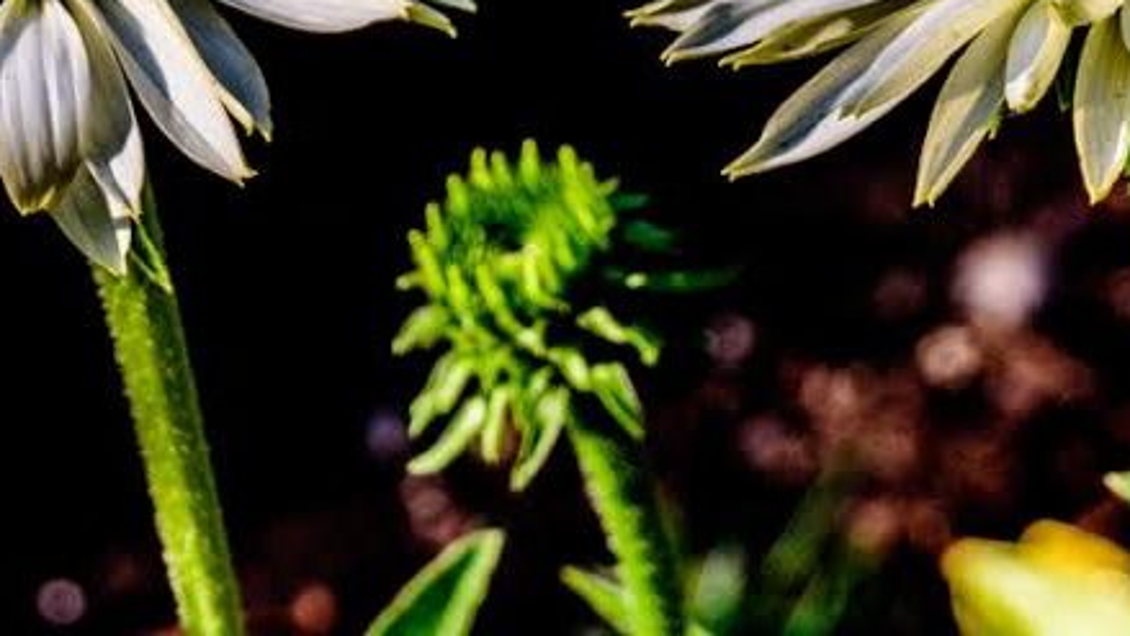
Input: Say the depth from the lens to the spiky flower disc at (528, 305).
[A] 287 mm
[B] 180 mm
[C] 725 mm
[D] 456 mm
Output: [D]
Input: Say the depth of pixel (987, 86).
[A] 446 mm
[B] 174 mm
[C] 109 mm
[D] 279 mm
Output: [A]
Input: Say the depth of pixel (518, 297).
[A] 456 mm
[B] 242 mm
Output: [A]
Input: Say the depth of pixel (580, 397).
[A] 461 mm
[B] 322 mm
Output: [A]
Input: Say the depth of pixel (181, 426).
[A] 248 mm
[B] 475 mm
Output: [B]
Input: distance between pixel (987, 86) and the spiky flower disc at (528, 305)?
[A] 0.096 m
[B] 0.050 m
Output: [B]
